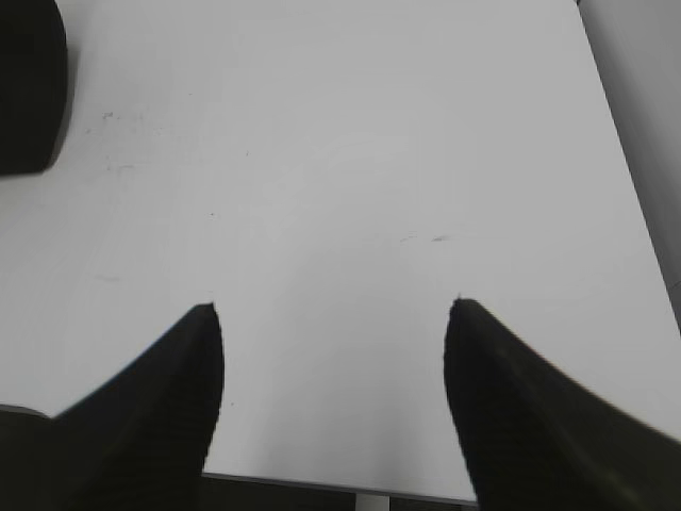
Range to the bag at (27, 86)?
About 35.1 centimetres.
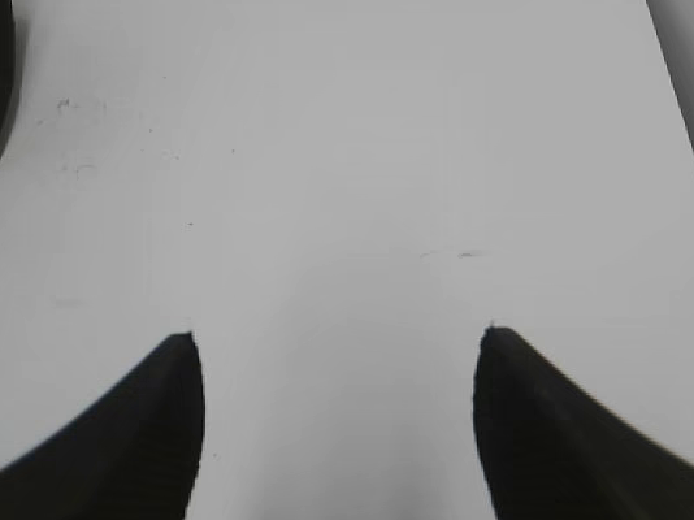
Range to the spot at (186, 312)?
About 34.1 centimetres.
